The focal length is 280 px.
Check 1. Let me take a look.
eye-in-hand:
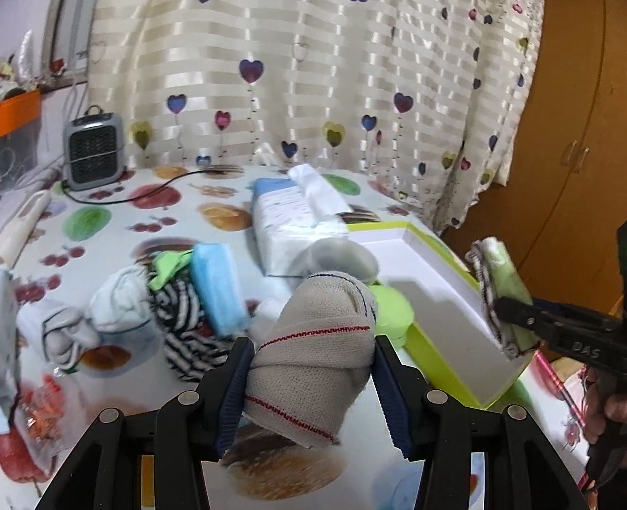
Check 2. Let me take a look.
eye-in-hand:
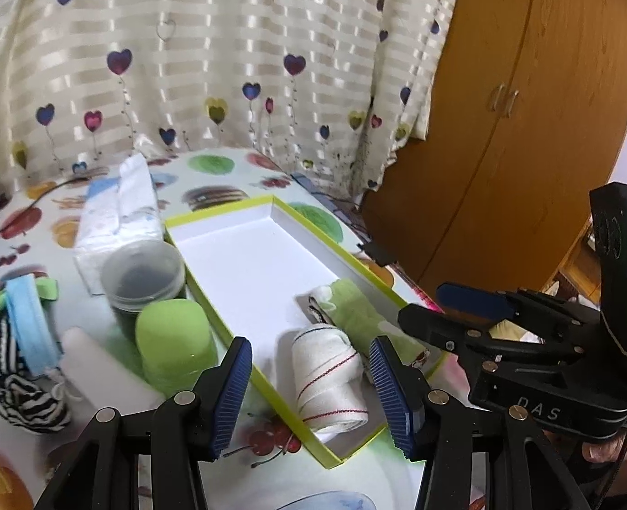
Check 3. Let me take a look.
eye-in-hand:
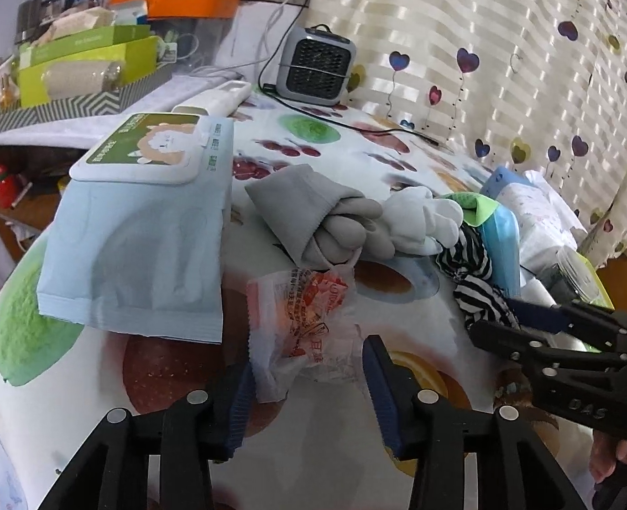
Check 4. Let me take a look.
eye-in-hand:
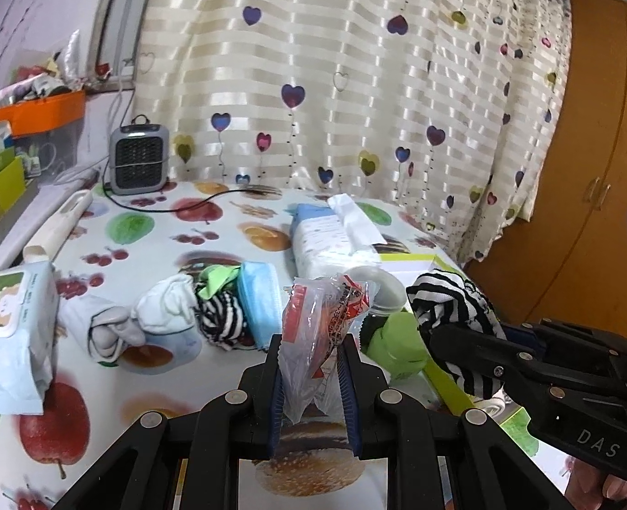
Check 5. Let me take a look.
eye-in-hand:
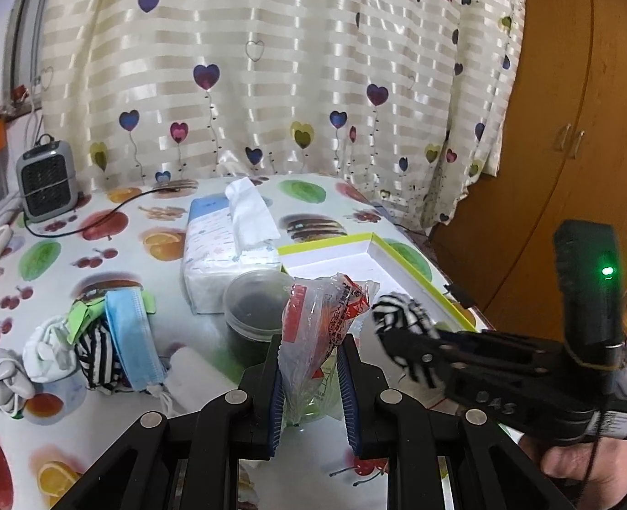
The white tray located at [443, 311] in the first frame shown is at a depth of 13in.
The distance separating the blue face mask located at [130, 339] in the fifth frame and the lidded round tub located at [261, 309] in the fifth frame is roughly 4in.
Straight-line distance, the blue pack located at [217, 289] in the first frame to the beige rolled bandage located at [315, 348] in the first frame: 6in.
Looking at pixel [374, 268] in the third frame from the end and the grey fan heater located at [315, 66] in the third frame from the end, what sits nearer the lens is pixel [374, 268] in the third frame from the end.
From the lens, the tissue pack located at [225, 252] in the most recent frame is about 9in away.
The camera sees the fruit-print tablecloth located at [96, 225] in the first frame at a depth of 12in.
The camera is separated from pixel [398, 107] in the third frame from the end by 22in.
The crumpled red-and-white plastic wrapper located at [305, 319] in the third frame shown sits 4in from the camera.
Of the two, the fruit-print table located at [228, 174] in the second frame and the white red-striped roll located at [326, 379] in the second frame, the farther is the fruit-print table.
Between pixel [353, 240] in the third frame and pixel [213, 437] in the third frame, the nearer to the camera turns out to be pixel [213, 437] in the third frame.
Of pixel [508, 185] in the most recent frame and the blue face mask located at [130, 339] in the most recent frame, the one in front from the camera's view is the blue face mask located at [130, 339] in the most recent frame.
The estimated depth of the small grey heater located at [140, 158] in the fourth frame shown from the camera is 17in.
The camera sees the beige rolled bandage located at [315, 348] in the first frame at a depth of 4in.
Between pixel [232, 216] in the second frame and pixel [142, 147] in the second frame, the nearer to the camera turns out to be pixel [232, 216] in the second frame.
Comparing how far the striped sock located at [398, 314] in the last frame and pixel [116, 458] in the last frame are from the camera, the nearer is pixel [116, 458] in the last frame.
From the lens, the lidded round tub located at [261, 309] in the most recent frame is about 8in away.
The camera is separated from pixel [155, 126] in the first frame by 20in.
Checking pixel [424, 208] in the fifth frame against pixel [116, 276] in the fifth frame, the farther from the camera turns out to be pixel [424, 208] in the fifth frame.
